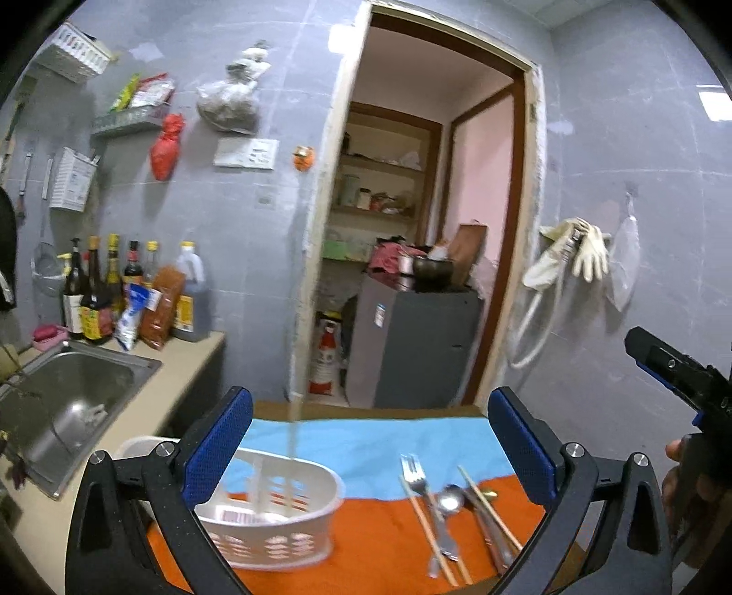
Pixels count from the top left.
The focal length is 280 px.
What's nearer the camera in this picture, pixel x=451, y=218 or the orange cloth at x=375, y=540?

Between pixel x=451, y=218 and the orange cloth at x=375, y=540, the one more in the foreground is the orange cloth at x=375, y=540.

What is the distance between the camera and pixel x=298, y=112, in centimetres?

Relative to the camera, pixel x=298, y=112 sits at a depth of 61.5 centimetres.

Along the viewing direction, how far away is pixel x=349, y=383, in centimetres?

From the lens, pixel x=349, y=383 is about 169.8 centimetres away.

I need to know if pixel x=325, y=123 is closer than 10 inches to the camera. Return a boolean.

False

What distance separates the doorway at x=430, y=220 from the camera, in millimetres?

The doorway at x=430, y=220 has a depth from the camera of 1985 millimetres.

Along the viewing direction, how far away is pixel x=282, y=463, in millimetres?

The depth of pixel x=282, y=463 is 205 millimetres.

